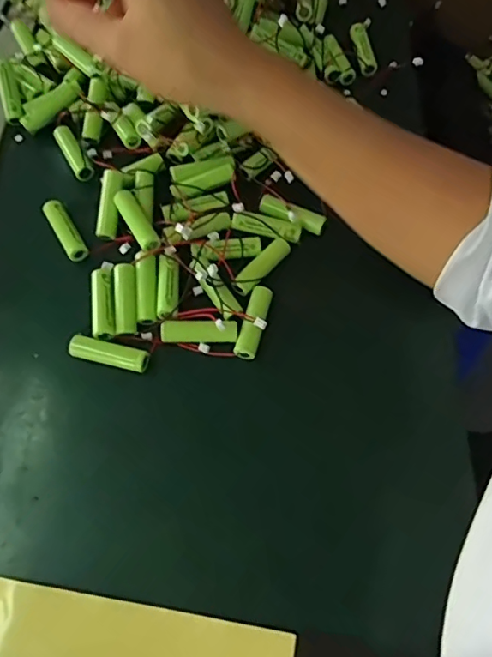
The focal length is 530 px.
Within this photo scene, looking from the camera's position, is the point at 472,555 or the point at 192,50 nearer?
the point at 472,555

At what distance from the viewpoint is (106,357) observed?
1.120 feet

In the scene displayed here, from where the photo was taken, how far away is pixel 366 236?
1.117 feet

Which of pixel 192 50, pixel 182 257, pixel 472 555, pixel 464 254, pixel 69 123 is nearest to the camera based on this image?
pixel 472 555

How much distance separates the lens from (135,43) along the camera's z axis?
0.892 feet

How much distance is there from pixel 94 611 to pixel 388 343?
0.856 feet

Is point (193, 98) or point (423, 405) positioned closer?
point (193, 98)

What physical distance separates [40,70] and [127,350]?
0.278 metres

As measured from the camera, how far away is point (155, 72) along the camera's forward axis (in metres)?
0.278

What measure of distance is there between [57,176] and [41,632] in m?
0.318

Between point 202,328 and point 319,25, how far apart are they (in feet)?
0.966

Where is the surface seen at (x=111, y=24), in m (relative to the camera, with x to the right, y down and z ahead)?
(-0.070, -0.157, 0.273)

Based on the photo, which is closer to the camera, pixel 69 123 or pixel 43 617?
pixel 43 617

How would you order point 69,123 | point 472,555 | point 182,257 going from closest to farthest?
1. point 472,555
2. point 182,257
3. point 69,123

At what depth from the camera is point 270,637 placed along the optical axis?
27.5 cm

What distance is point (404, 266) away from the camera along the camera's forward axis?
345mm

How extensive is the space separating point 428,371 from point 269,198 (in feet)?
0.567

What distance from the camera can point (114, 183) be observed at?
386 mm

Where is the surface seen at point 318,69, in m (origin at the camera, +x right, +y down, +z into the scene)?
(0.062, -0.222, 0.452)

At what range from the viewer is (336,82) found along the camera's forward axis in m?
0.451

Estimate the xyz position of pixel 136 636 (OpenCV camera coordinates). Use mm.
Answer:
(-58, 162, 278)

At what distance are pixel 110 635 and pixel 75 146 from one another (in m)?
0.341

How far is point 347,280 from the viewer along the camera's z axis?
1.294ft
